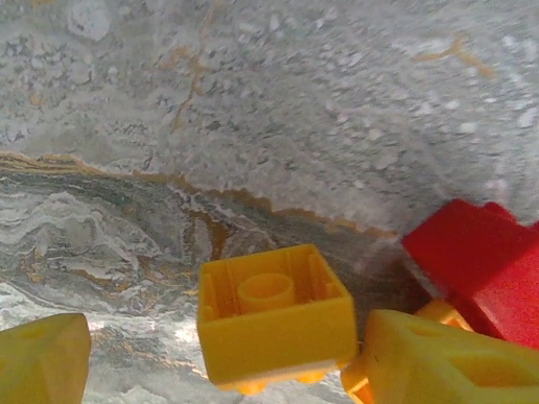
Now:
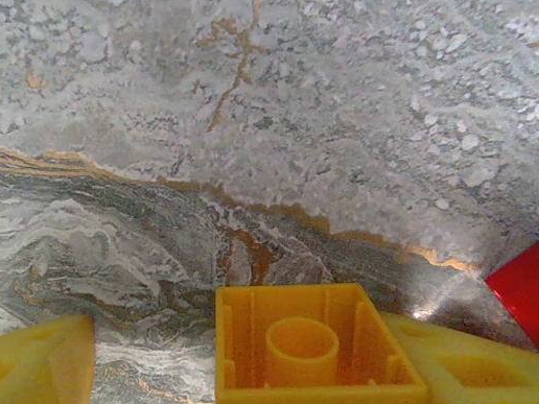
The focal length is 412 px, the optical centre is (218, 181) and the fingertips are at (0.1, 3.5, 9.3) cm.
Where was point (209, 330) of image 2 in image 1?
[180, 297]
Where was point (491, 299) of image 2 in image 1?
[406, 261]
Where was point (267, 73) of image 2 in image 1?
[214, 87]
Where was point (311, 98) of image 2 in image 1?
[249, 105]
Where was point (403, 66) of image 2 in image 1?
[317, 78]
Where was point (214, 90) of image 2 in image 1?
[174, 101]
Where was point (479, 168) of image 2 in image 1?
[385, 154]
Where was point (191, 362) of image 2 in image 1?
[167, 326]
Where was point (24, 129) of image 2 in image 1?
[28, 138]
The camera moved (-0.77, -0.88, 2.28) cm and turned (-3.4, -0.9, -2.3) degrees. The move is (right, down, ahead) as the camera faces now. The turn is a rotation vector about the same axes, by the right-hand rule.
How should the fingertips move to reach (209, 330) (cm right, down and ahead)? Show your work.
In image 1: (180, 297)
Lens distortion: small
With the camera's turn undone = (180, 297) rotated by (3.4, 0.9, 2.3) degrees = (183, 269)
Parallax in y = 269 − 330 = -61 px
Pixels from centre = 269 − 181 = 88 px
Depth = (focal length × move down − pixels from centre × move ahead) / parallax = (412 × (-0.88) − 88 × 2.28) / (-61) = (-362.56 − 200.64) / (-61) = -563.2 / (-61) = 9.2 cm
Right of the camera = (x − centre x) × depth / focal length = (209 − 218) × 9.2 / 412 = -0.2 cm
Down from the camera = (y − centre y) × depth / focal length = (330 − 181) × 9.2 / 412 = 3.3 cm
From the fingertips = (right, down, depth) − fingertips = (-0.2, 3.3, 9.2) − (0.1, 3.5, 9.3) = (-0.3, -0.2, -0.1) cm
Would closing now pinch that exact spot? yes
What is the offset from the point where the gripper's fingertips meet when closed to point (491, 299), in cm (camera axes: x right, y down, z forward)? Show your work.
In image 1: (406, 261)
Lens distortion: small
With the camera's turn undone = (406, 261) rotated by (3.4, 0.9, 2.3) degrees = (409, 244)
Parallax in x = 409 − 491 = -82 px
Pixels from centre = 409 − 218 = 191 px
Depth = (focal length × move right − pixels from centre × move ahead) / parallax = (412 × (-0.77) − 191 × 2.28) / (-82) = (-317.24 − 435.48) / (-82) = -752.72 / (-82) = 9.2 cm
Right of the camera = (x − centre x) × depth / focal length = (491 − 218) × 9.2 / 412 = 6.1 cm
Down from the camera = (y − centre y) × depth / focal length = (299 − 181) × 9.2 / 412 = 2.6 cm
From the fingertips = (right, down, depth) − fingertips = (6.1, 2.6, 9.2) − (0.1, 3.5, 9.3) = (6.0, -0.9, -0.1) cm
Would closing now pinch that exact spot? no
